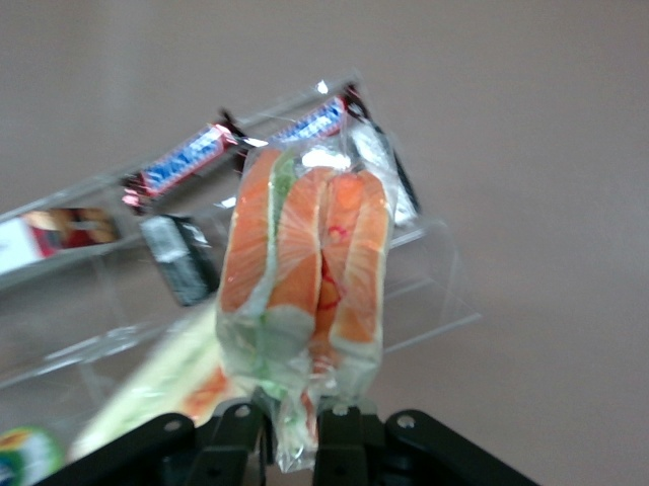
<question>Of the spot at (176, 344) and the spot at (253, 434), which is a longer way from the camera?</question>
<answer>spot at (176, 344)</answer>
<question>For the spot at (311, 88) and the spot at (345, 462), how much farther from the camera is the first? (in cm) Digits only.</question>
<answer>34.3</answer>
<question>the depth at the spot at (292, 187)? (in cm) Digits only.</question>
<answer>13.5</answer>
<question>dist the spot at (253, 434) to the spot at (607, 333)? (in cm) Digits only.</question>
<answer>46.3</answer>
<question>Kindly provide the distance between the spot at (176, 344) and the spot at (598, 407). (in cm) Digits only.</question>
<answer>45.7</answer>
<question>How far off is the spot at (292, 187) from the spot at (311, 88)? (in cm) Digits only.</question>
<answer>32.4</answer>
<question>From this vantage point, how far off is the spot at (607, 333)? (in cm) Digits only.</question>
<answer>42.6</answer>
<question>Where along the depth axis is the spot at (598, 407), counting from the camera? (in cm) Digits only.</question>
<answer>43.1</answer>
